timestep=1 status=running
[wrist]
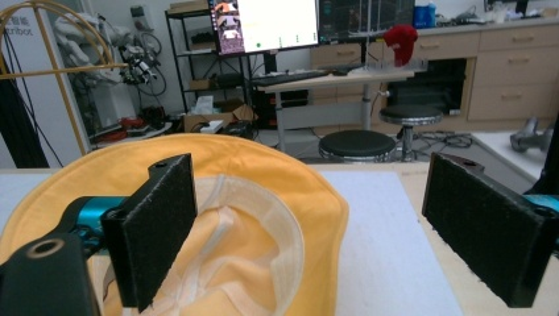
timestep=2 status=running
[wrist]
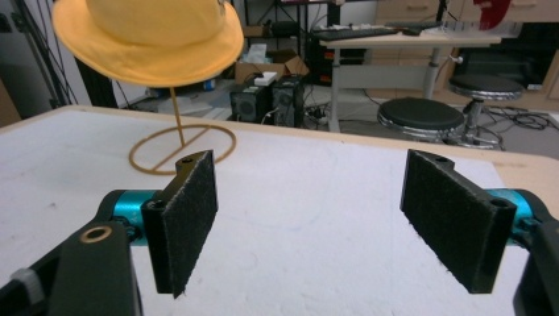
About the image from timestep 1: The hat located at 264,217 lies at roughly 0.3 m from the camera.
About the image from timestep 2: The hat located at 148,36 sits 0.3 m from the camera.
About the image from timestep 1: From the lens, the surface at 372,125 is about 2.5 m away.
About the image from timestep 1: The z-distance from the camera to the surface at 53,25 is 2.3 m.
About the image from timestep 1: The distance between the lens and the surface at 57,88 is 2.1 m.
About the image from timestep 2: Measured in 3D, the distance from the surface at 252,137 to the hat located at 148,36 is 0.2 m.
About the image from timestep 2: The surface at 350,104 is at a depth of 2.4 m.
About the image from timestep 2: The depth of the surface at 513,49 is 2.1 m.
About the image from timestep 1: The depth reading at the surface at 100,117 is 2.8 m.
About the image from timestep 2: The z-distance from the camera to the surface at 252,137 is 0.5 m.
